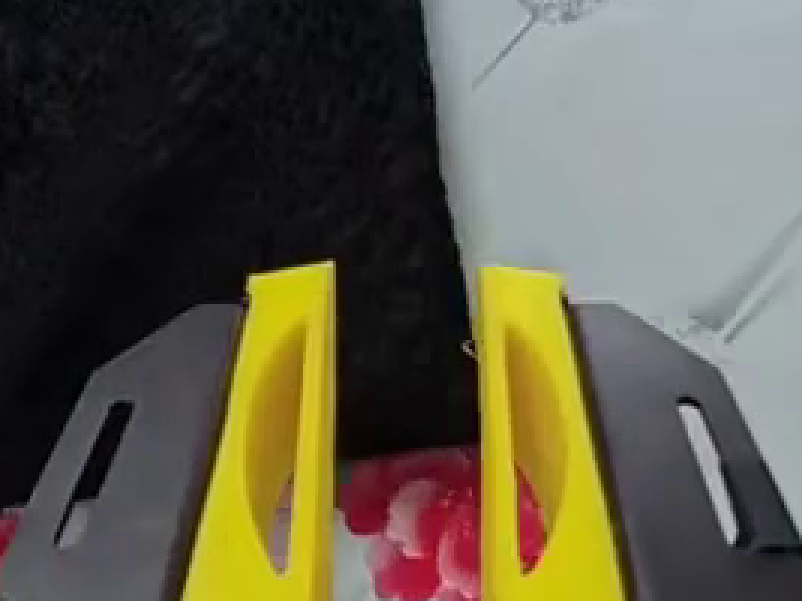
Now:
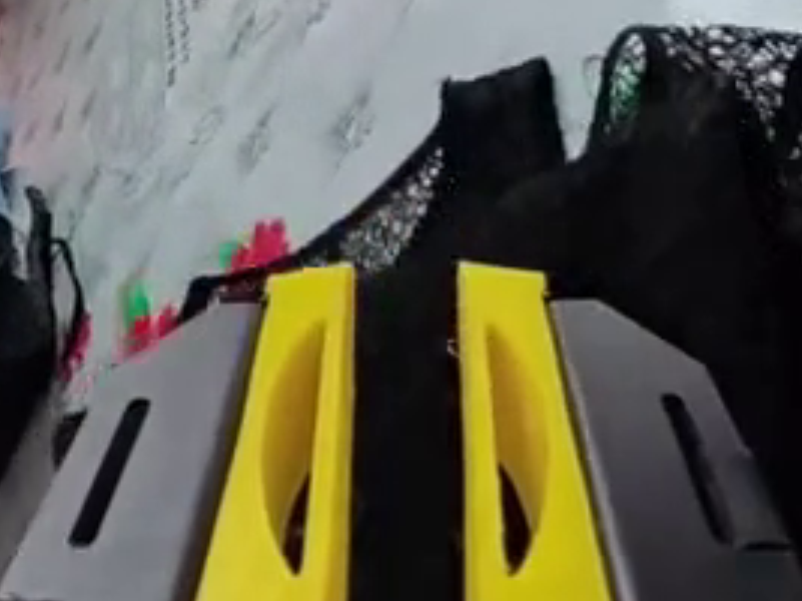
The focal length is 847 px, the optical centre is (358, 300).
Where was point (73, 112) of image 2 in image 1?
out of view
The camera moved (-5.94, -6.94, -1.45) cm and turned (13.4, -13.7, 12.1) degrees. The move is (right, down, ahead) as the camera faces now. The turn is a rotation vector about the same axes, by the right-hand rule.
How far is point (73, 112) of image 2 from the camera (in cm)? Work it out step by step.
Same point in image 1: out of view, so can't triangulate
Depth ≈ 107.2 cm
